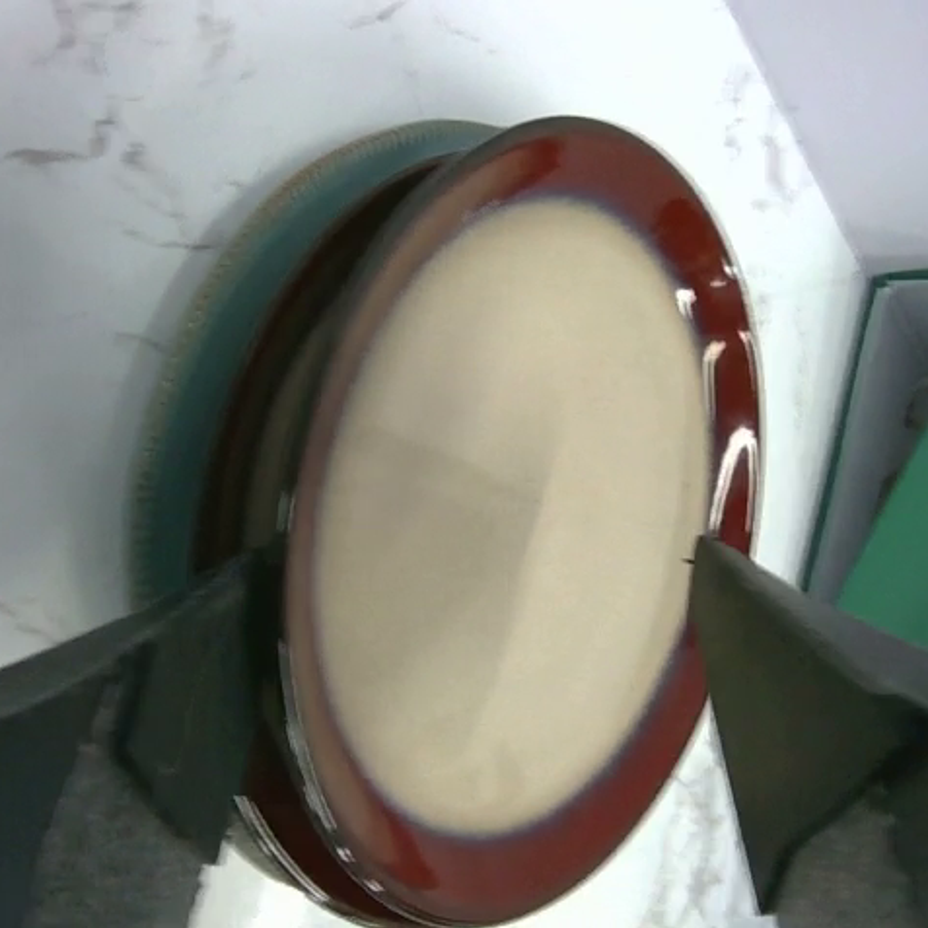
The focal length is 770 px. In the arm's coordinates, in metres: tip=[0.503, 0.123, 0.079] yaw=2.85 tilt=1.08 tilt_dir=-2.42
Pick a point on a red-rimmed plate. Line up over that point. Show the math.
Red-rimmed plate: pixel (444, 874)
Where the gripper would land: (377, 549)
Gap right in the picture ≈ 0.016 m
Gap up in the picture ≈ -0.082 m
Picture right, in the arm's axes = (cos(yaw), sin(yaw)) = (cos(2.85), sin(2.85)) = (-0.958, 0.287)
Picture up, in the arm's axes = (-sin(yaw), cos(yaw)) = (-0.287, -0.958)
Move = gap right · picture right + gap up · picture up = 0.016 · (-0.958, 0.287) + (-0.082) · (-0.287, -0.958) = (0.008, 0.083) m
Target = tip + move = (0.503, 0.123) + (0.008, 0.083) = (0.511, 0.206) m
Distance to move = √(0.008² + 0.083²) = 0.083 m
Already lined up (within 0.02 m)? 0.083 ≥ 0.02, so no
